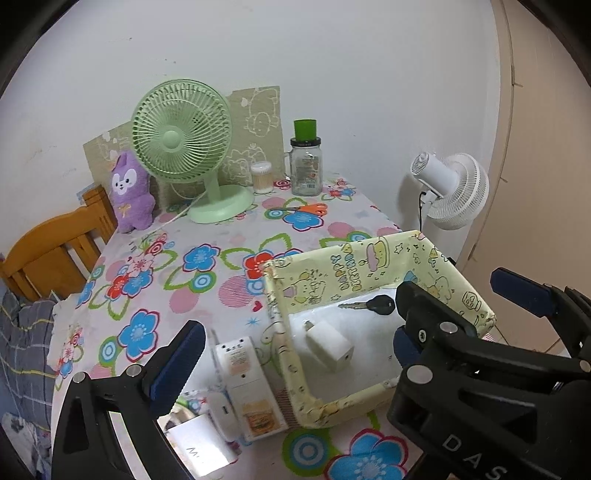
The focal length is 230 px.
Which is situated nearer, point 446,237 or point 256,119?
point 256,119

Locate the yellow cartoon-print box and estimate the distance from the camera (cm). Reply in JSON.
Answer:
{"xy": [373, 273], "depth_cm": 27.1}

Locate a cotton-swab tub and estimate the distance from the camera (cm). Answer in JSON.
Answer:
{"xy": [262, 177], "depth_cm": 55.3}

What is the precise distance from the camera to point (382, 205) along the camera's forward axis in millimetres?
824

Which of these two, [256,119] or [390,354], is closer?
[390,354]

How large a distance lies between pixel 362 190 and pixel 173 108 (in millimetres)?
649

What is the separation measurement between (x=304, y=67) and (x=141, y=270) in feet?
2.094

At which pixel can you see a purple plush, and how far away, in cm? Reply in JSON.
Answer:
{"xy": [131, 192], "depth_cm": 44.4}

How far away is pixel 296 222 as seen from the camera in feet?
1.519

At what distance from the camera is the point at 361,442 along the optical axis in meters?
0.165

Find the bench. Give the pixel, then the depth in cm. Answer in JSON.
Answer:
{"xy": [222, 284], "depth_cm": 34.2}

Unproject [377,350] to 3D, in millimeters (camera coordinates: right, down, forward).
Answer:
(93, 108, 238)

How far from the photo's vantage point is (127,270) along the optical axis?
379 mm

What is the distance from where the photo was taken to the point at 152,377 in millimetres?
62

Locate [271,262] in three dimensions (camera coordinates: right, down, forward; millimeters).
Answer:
(-26, 4, 225)

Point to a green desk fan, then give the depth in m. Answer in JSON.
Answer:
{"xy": [185, 148], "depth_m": 0.335}

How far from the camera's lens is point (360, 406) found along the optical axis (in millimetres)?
120

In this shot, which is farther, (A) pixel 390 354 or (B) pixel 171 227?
(B) pixel 171 227

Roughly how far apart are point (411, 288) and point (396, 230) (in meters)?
0.368

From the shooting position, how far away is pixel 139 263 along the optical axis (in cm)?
39.5

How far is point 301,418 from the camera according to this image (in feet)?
0.407

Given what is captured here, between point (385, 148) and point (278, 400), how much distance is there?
769mm
